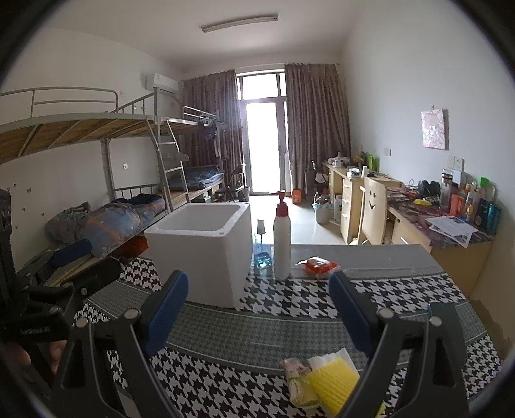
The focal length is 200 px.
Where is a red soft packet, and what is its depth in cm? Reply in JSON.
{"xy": [318, 267], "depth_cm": 43.1}
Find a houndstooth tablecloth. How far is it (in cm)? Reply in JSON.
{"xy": [289, 302], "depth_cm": 36.4}
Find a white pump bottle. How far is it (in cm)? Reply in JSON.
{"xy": [281, 238], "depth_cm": 40.2}
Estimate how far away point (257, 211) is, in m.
3.200
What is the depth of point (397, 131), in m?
1.476
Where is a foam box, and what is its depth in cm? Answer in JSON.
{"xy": [206, 253], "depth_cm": 31.3}
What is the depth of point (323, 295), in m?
0.371
